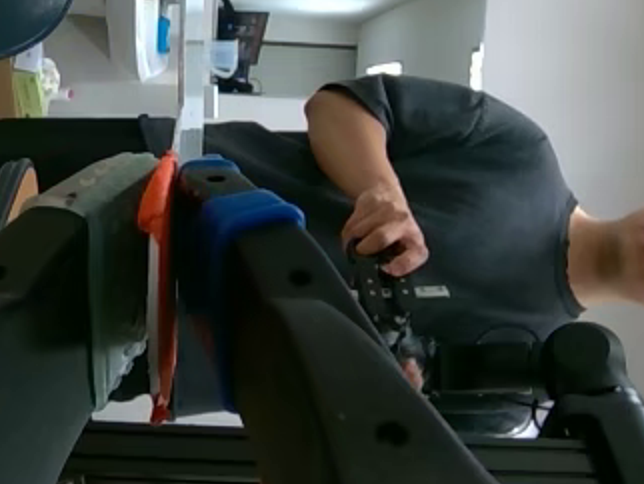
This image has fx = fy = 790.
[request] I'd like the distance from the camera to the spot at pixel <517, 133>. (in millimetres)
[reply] 1123
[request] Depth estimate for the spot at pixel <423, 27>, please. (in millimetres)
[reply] 2986
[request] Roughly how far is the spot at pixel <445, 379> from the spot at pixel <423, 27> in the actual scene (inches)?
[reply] 84.2
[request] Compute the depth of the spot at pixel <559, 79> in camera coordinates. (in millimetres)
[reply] 2689
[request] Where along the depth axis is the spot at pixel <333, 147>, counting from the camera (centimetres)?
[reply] 103.0
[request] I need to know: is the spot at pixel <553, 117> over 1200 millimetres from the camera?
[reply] yep
